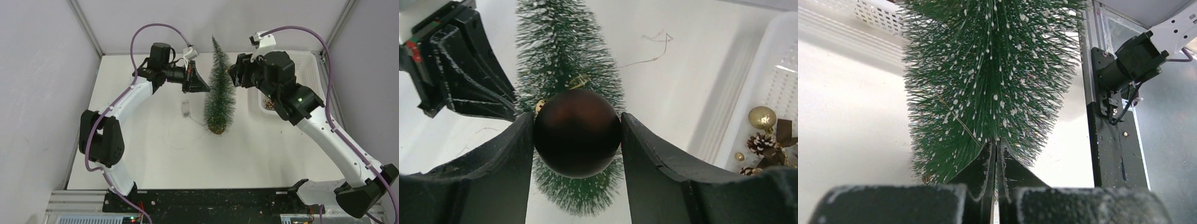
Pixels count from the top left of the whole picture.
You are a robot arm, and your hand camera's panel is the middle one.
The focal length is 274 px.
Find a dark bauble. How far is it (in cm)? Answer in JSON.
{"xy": [577, 132], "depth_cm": 13.0}
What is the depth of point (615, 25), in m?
0.597
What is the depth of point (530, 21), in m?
0.186
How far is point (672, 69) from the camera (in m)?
0.526
